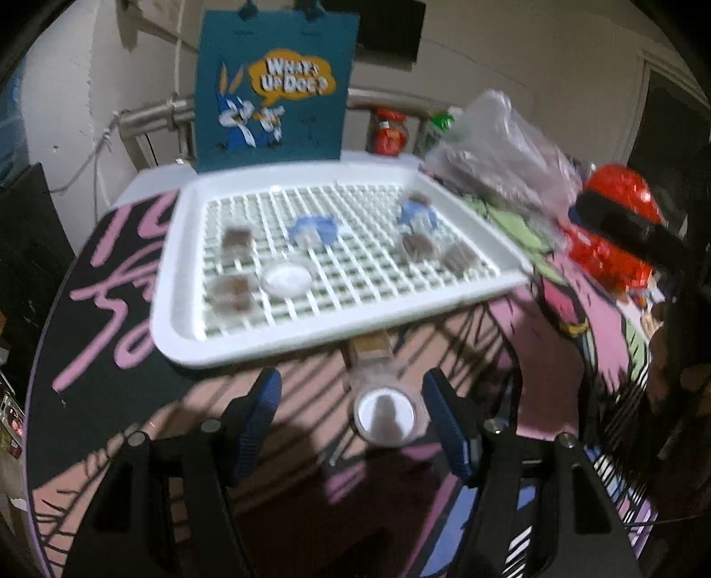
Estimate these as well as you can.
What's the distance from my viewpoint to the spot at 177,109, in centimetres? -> 33.1
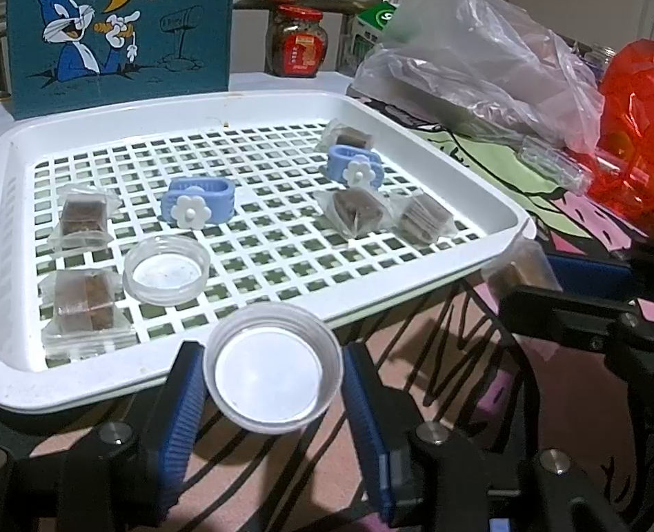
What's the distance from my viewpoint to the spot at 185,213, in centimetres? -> 22.3
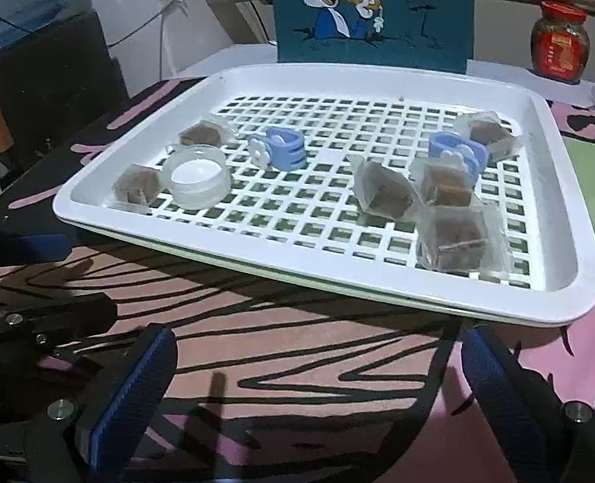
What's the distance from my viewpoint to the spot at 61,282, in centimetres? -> 22.1
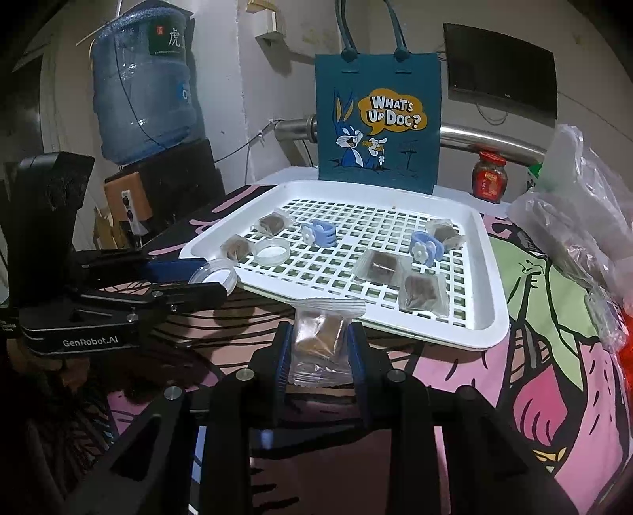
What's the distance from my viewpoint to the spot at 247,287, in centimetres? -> 19.0
